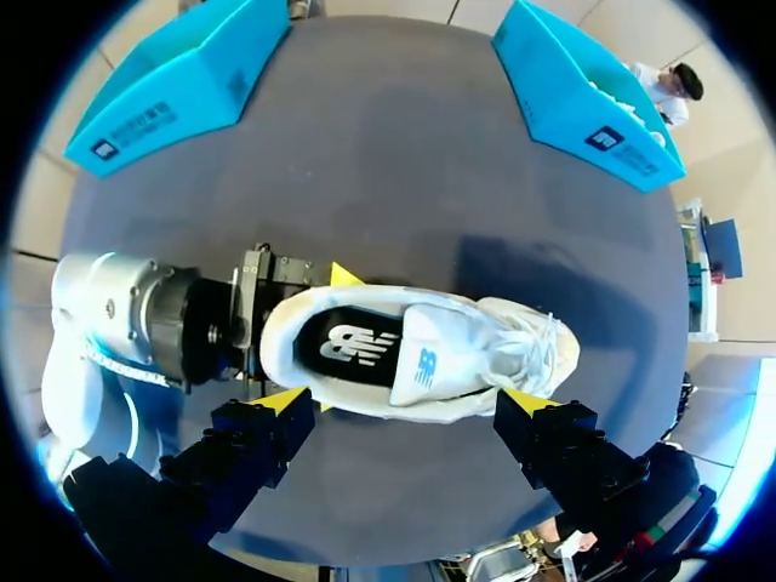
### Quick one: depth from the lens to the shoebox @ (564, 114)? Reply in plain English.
8.5 in or so.

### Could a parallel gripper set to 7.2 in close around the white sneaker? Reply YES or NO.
YES.

